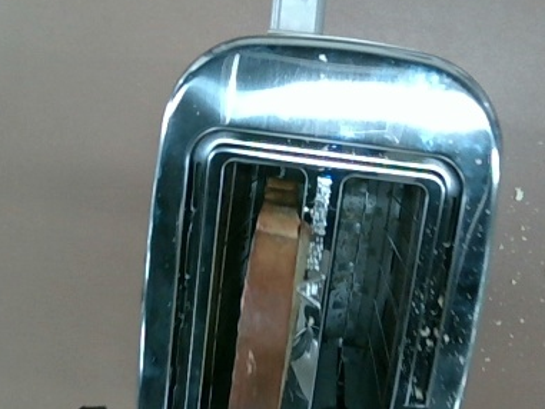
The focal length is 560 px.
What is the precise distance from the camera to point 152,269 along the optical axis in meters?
0.252

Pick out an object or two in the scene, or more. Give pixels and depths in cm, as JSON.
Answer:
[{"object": "toaster", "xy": [321, 295], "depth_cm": 24.6}, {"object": "toast", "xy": [266, 328], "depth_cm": 20.2}]

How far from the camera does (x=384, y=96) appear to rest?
228 mm

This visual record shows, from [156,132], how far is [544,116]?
287mm

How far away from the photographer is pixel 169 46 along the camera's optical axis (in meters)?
0.418

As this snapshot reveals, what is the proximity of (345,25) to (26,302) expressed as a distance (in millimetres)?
338

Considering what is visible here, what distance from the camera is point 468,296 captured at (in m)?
0.239

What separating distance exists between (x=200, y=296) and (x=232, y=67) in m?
0.102

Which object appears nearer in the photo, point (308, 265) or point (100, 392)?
point (308, 265)

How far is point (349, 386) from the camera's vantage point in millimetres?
271

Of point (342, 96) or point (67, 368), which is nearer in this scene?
point (342, 96)

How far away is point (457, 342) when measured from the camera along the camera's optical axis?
24.3 centimetres

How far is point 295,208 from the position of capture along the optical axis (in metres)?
0.247

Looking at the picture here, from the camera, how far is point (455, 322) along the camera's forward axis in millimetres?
241

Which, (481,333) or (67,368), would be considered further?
(67,368)

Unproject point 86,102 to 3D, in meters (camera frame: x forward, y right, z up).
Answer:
(0.432, -0.143, 0.079)

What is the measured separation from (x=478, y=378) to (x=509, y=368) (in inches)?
1.00

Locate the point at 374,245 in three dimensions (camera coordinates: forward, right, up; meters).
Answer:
(0.261, 0.048, -0.019)
